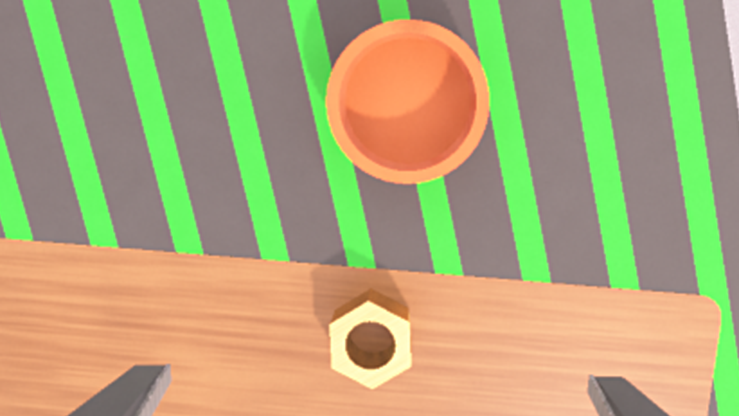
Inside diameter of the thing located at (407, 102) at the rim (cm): 5.2
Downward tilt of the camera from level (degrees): 78
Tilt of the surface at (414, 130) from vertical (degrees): 90
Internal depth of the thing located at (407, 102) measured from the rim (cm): 1.8
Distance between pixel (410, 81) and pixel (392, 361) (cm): 11.3
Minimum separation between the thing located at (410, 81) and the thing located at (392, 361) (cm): 5.0
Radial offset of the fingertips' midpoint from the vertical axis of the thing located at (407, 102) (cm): 6.8
